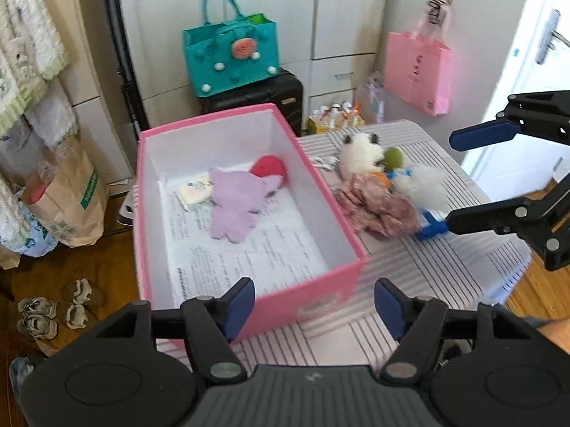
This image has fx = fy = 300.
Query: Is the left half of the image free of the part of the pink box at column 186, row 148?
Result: No.
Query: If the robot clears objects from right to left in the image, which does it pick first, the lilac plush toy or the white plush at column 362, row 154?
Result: The white plush.
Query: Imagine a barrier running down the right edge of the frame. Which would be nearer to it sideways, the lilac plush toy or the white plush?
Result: The white plush.
